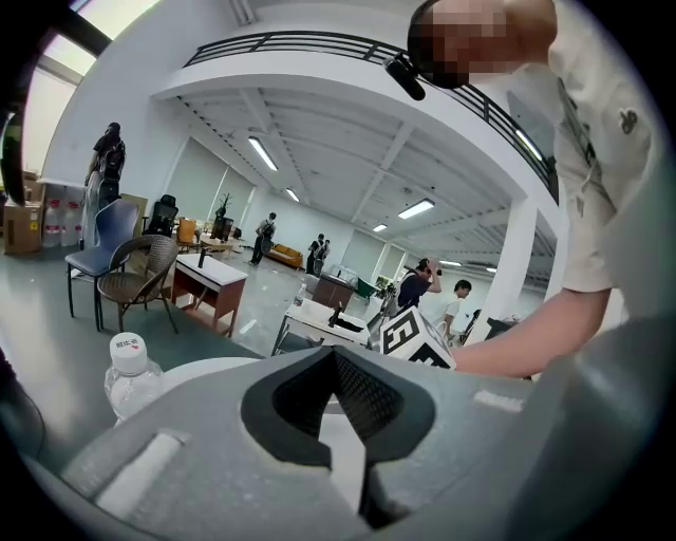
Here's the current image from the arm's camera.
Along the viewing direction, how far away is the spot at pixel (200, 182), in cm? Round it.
309

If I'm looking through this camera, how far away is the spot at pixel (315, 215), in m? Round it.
4.69

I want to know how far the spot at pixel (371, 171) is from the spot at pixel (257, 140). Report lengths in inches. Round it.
84

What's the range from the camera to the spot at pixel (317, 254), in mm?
4593

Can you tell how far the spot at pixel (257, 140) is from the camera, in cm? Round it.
218

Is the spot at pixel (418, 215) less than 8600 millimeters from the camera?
yes

